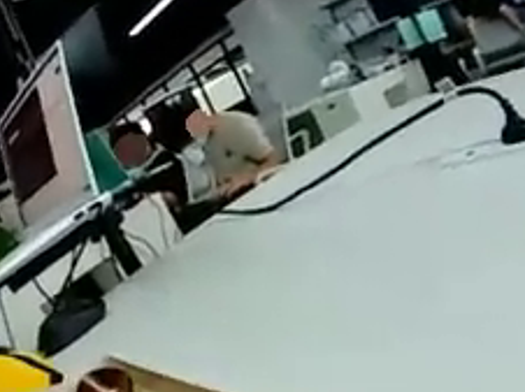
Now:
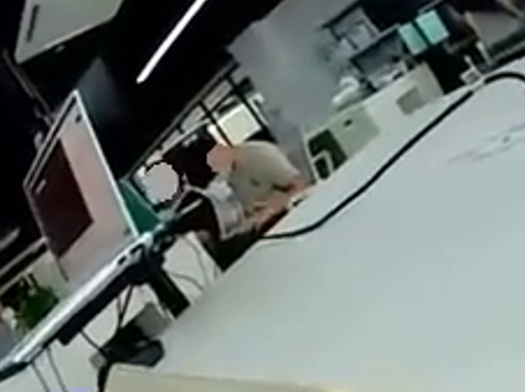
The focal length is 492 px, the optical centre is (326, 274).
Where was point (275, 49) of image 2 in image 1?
[272, 23]
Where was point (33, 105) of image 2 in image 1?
[17, 48]
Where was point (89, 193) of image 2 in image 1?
[57, 146]
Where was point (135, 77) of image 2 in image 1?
[128, 31]
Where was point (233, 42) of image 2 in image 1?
[231, 10]
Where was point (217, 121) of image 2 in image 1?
[203, 85]
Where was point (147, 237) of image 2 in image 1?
[106, 196]
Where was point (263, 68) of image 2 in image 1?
[257, 39]
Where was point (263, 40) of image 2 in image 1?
[261, 12]
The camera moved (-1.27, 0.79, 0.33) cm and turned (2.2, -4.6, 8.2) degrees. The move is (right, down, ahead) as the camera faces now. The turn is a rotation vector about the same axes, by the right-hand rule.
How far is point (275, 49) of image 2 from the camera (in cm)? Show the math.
In image 1: (272, 23)
Lens distortion: too large to triangulate
Depth by eye ~ 548.1 cm
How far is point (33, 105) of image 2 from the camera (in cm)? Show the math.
In image 1: (17, 48)
Lens distortion: too large to triangulate
Depth by eye ~ 73.7 cm
